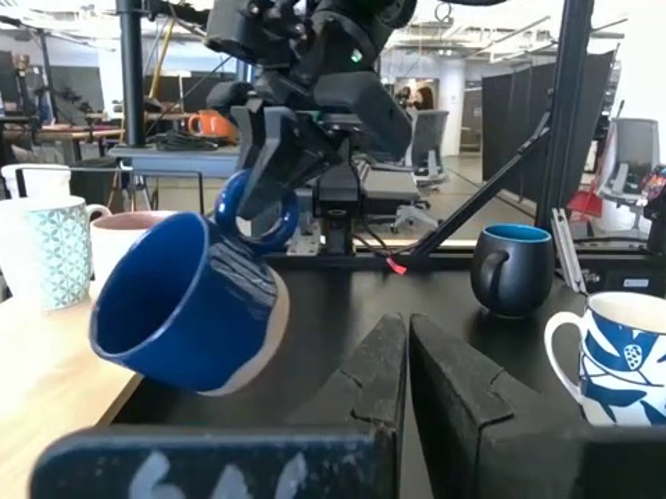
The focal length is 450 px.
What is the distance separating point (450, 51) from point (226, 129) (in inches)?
146.18

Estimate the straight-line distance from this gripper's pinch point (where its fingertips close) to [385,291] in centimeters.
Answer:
55.9

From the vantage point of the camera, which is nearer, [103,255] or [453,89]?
[103,255]

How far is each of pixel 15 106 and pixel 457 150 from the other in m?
3.973

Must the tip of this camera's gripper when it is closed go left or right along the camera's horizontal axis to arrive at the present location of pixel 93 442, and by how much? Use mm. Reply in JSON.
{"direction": "left", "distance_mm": 37}

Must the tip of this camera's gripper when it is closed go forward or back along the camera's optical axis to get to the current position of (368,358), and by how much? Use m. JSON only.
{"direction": "back", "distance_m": 0.030}

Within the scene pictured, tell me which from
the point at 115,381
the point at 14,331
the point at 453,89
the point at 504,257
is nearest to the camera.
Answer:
the point at 115,381

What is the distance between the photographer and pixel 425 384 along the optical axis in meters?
0.083

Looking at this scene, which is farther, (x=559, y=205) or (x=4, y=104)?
(x=4, y=104)

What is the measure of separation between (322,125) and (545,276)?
391mm

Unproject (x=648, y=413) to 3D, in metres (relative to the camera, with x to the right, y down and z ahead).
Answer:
(0.233, 0.122, 0.311)

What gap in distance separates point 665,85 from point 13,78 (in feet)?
17.555

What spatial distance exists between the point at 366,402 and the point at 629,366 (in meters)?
0.329

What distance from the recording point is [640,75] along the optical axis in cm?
361.3

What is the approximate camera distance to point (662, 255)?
0.662 meters

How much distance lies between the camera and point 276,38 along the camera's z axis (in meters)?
0.291

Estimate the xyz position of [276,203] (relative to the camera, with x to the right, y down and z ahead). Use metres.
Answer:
(-0.040, -0.034, 0.332)

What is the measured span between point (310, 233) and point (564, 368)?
51.2cm

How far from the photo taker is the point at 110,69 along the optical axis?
4722 mm

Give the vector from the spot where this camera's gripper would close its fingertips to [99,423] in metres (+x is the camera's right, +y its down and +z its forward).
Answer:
(-0.178, 0.099, 0.208)

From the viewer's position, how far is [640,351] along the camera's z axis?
0.301 metres

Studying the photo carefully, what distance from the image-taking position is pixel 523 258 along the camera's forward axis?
53.5cm

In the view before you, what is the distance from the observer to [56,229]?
459 mm

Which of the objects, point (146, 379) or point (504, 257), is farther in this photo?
point (504, 257)

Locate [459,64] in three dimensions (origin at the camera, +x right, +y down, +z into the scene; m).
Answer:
(1.276, -1.857, 4.423)

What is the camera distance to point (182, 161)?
3.724 feet

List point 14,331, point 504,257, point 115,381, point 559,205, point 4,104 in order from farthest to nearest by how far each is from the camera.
point 4,104 > point 559,205 > point 504,257 > point 14,331 > point 115,381
